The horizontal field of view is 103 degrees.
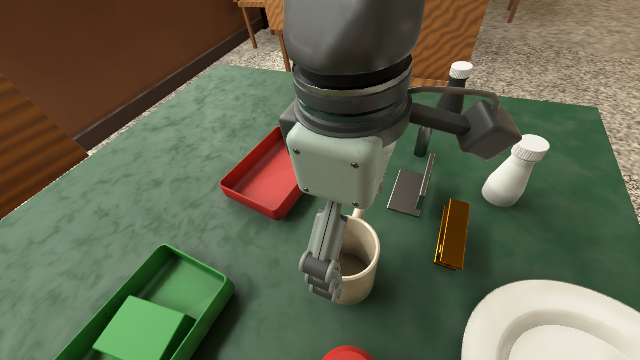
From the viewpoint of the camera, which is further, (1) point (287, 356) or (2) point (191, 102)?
(2) point (191, 102)

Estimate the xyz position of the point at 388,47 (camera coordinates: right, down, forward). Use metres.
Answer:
(0.027, -0.052, 0.101)

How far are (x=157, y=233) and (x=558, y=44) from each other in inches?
125.62

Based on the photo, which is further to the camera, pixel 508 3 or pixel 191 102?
pixel 508 3

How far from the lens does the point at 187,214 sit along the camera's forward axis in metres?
0.45

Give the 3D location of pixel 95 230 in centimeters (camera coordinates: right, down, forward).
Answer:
(-39.5, 8.9, 44.8)

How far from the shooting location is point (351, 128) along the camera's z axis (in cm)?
12.9

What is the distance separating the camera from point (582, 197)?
1.262 feet

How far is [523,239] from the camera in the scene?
353 mm

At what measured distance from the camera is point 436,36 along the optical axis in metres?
1.07

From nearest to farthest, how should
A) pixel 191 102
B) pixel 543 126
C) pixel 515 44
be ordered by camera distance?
pixel 543 126, pixel 191 102, pixel 515 44

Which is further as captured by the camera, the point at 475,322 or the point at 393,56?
the point at 475,322

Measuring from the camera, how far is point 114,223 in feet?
1.49

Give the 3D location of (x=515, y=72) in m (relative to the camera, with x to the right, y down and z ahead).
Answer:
(1.528, -0.840, 1.990)

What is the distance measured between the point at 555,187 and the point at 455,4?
89.7cm

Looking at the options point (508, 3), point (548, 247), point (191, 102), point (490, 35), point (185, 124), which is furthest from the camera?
point (508, 3)

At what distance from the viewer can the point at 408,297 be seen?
0.32 metres

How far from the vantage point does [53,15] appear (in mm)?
1621

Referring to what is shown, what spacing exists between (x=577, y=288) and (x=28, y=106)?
4.980 feet

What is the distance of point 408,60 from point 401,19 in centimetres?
4.0

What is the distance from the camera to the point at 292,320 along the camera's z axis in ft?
1.04

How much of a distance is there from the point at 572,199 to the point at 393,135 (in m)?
0.43

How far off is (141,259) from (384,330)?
37.3 cm
